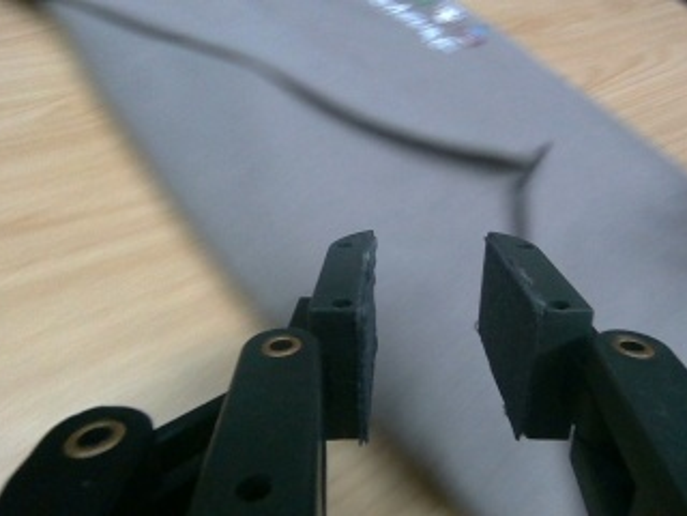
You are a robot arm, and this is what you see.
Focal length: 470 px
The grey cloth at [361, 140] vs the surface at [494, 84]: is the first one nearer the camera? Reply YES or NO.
YES
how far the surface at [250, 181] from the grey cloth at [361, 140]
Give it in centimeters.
5.8 cm
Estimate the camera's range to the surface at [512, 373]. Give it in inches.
3.3 in
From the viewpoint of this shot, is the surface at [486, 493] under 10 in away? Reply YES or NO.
YES
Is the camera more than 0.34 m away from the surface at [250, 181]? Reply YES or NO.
NO
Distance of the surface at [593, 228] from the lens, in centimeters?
20.6 cm
